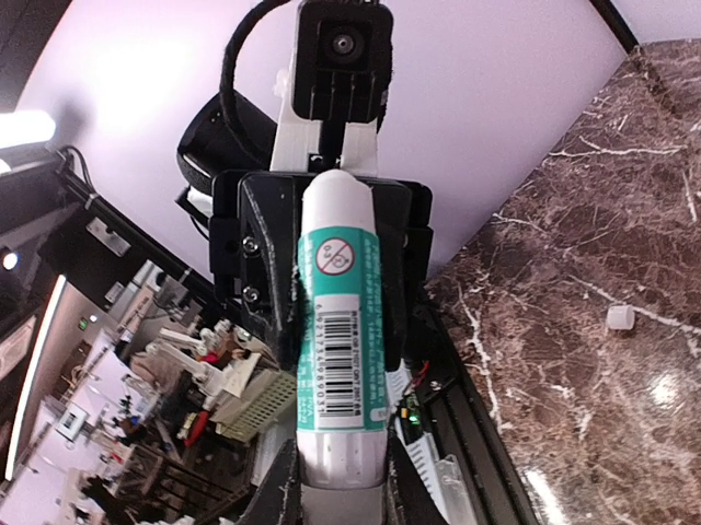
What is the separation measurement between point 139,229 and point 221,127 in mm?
571

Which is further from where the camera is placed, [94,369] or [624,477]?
[94,369]

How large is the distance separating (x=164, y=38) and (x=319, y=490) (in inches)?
28.61

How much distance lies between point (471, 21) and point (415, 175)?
31.8 cm

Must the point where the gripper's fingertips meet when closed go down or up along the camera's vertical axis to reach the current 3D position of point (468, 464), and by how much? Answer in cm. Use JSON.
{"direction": "down", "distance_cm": 16.8}

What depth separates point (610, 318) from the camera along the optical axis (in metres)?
0.301

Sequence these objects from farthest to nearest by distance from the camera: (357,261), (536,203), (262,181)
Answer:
1. (536,203)
2. (262,181)
3. (357,261)

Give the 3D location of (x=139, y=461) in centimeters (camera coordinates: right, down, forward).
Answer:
(-161.6, 159.2, 243.7)

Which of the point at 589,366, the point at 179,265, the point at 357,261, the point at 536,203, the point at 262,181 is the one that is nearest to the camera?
the point at 357,261

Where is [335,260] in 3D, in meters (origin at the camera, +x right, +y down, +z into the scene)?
(-0.001, -0.001, 0.094)

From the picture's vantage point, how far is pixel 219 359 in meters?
1.336

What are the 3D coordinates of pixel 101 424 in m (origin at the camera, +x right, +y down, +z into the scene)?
(-2.068, 1.398, 2.587)

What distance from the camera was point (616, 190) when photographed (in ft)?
1.341

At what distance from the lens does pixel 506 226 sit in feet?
1.930

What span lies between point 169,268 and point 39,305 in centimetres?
480.9

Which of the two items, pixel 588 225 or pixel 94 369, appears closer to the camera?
pixel 588 225

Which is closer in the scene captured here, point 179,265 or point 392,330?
point 392,330

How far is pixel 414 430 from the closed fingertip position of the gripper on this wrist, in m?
0.415

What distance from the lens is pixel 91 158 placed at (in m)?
0.618

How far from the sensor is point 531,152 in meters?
0.646

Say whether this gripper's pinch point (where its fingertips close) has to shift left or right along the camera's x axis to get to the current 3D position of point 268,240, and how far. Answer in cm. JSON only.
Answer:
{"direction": "left", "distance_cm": 2.2}

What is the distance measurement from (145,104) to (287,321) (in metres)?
0.683

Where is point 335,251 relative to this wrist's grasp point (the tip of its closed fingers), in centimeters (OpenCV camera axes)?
(-0.2, -5.5, 0.1)

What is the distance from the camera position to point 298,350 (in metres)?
0.092

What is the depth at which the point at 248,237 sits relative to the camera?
0.142 metres

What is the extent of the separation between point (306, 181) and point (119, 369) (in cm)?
410.8

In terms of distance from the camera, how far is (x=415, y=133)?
24.99 inches
